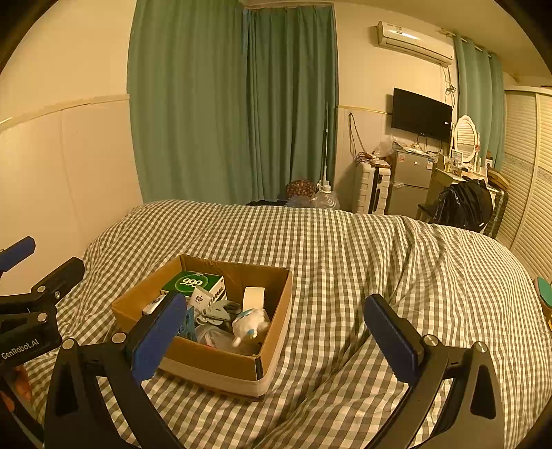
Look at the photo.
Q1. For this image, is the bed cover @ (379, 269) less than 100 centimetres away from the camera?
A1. yes

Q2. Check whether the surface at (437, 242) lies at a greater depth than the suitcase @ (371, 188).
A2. no

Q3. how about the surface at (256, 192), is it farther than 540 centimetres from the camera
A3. no

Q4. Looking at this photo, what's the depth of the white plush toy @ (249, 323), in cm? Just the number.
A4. 23.2

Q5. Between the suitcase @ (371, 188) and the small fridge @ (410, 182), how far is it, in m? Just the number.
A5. 0.402

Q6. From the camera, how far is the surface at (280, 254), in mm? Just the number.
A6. 523

